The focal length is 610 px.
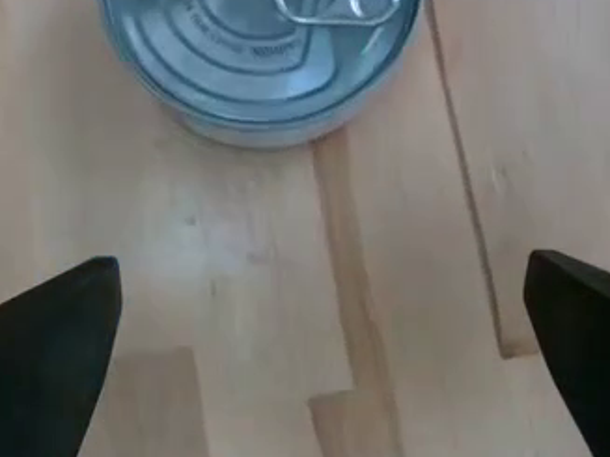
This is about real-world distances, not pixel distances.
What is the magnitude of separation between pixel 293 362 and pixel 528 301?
0.277ft

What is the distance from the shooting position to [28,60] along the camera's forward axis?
182 millimetres

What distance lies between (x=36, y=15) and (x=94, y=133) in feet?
0.140

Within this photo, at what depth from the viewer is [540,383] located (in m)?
0.183

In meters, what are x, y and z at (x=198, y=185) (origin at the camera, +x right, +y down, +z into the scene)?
(-0.032, -0.013, 0.182)

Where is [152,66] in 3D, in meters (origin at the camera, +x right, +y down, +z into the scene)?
(-0.040, -0.042, 0.155)

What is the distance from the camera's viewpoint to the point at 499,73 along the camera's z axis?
0.618 feet

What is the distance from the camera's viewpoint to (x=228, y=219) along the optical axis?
182 mm

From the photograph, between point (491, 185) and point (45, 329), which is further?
point (491, 185)

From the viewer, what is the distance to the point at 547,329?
10.4 centimetres

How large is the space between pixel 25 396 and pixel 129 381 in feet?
0.350

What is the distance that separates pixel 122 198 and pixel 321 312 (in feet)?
0.225

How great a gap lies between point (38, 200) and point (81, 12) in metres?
0.060

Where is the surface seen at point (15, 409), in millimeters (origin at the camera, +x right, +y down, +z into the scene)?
(-35, 22, 73)

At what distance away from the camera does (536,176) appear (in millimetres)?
187

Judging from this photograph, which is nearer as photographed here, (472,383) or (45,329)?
(45,329)

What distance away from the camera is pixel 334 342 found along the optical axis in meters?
0.181

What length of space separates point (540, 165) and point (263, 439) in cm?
11.5

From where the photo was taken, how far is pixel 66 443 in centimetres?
8.7

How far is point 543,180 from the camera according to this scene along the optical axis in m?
0.187
